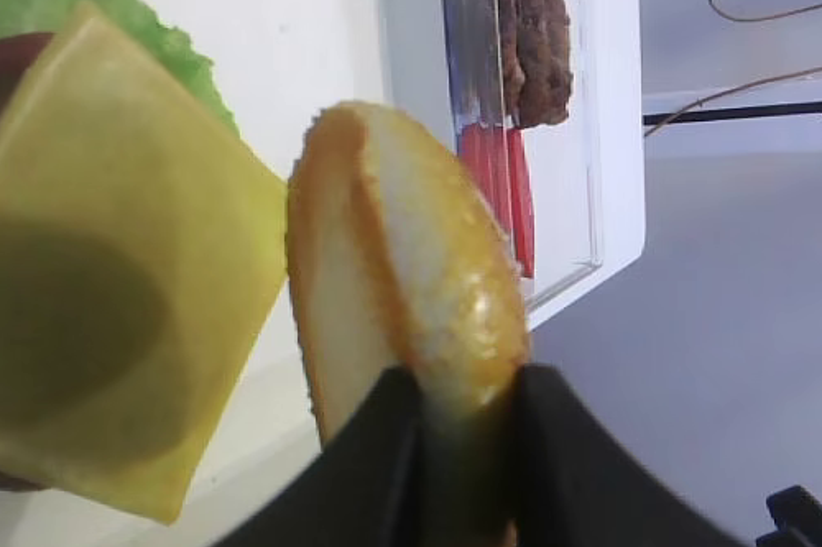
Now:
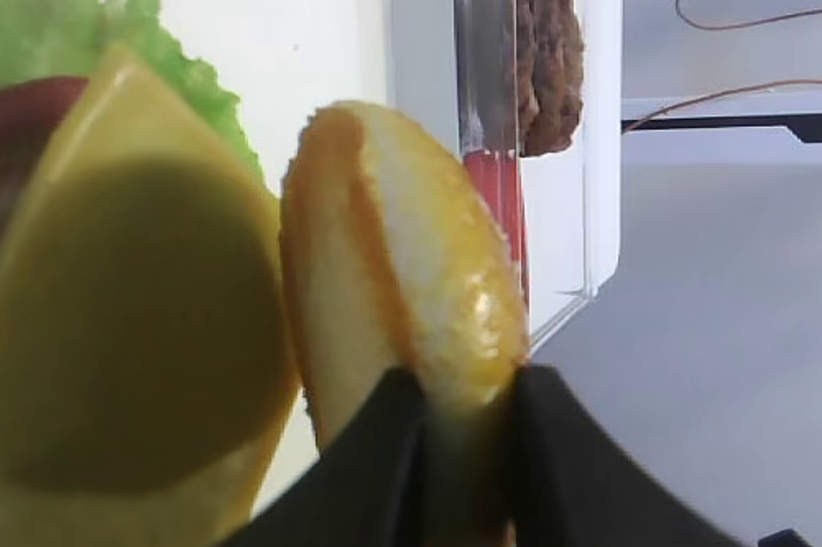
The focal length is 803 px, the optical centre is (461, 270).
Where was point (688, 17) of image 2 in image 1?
[722, 10]
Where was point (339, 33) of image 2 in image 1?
[327, 15]
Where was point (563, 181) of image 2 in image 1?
[564, 157]
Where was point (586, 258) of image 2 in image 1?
[591, 229]
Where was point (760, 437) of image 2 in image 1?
[816, 435]
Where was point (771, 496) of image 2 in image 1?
out of view
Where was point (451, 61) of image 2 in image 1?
[438, 39]
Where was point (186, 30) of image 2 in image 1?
[173, 8]
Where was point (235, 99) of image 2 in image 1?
[209, 62]
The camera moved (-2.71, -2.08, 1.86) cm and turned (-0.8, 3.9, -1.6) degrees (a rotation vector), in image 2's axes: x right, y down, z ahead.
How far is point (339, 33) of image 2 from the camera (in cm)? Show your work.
Same point in image 1: (327, 15)
Lens distortion: small
With the camera's turn undone = (327, 15) rotated by (0.8, -3.9, 1.6) degrees = (277, -5)
Shift in x = 277 - 339 = -62 px
Pixels from centre = 277 - 461 = -184 px
Depth = (focal length · move right - pixels from centre · move ahead) / shift = (803 · (-2.71) - (-184) · 1.86) / (-62) = (-2176.13 - (-342.24)) / (-62) = -1833.89 / (-62) = 29.6 cm
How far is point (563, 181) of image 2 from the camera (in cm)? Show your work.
Same point in image 1: (564, 157)
Lens distortion: small
With the camera's turn undone = (564, 157) rotated by (0.8, -3.9, 1.6) degrees = (512, 148)
Shift in x = 512 - 563 = -51 px
Pixels from centre = 512 - 461 = 51 px
Depth = (focal length · move right - pixels from centre · move ahead) / shift = (803 · (-2.71) - 51 · 1.86) / (-51) = (-2176.13 - 94.86) / (-51) = -2270.99 / (-51) = 44.5 cm
